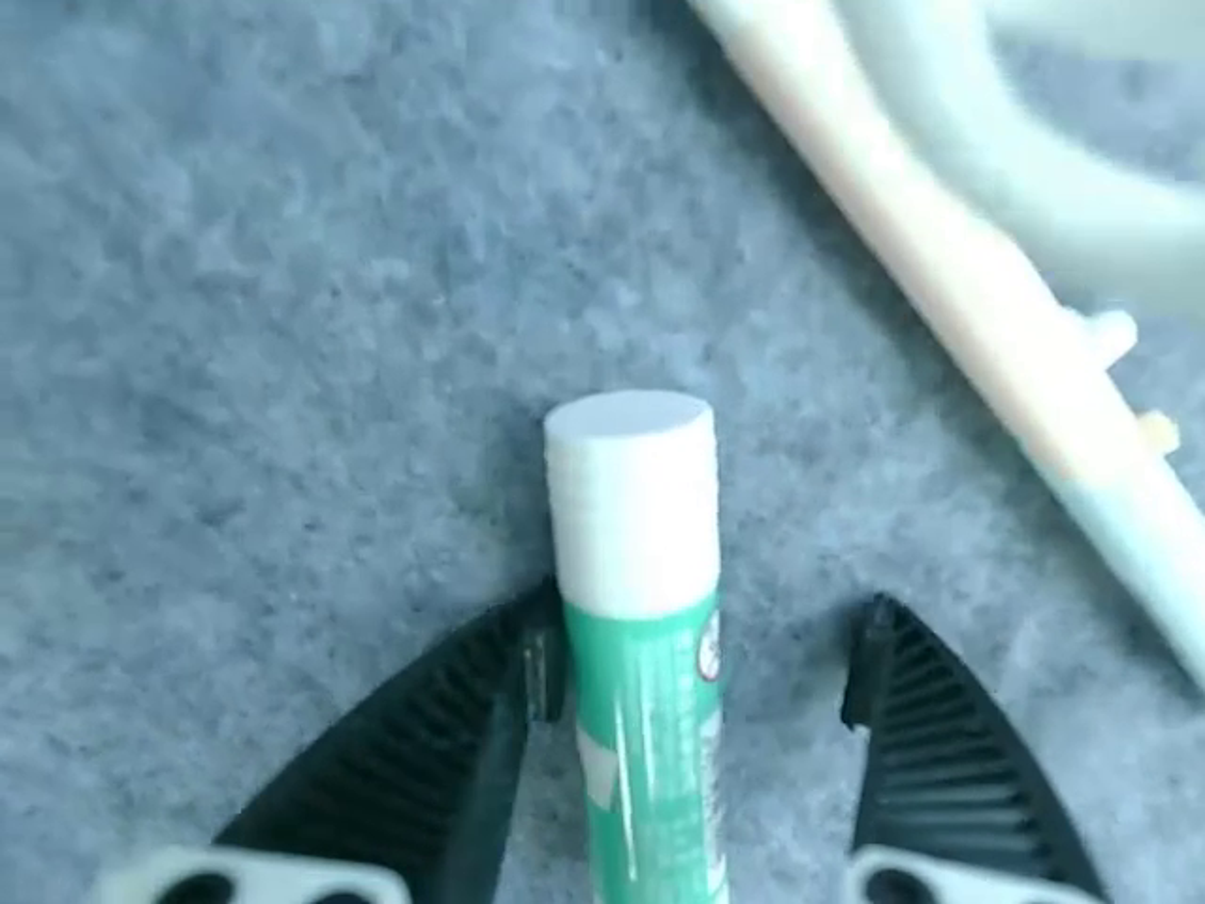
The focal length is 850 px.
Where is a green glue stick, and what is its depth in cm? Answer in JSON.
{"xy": [633, 484], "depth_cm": 9.3}
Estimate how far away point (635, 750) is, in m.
0.104
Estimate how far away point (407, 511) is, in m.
0.112
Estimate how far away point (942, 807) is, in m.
0.085
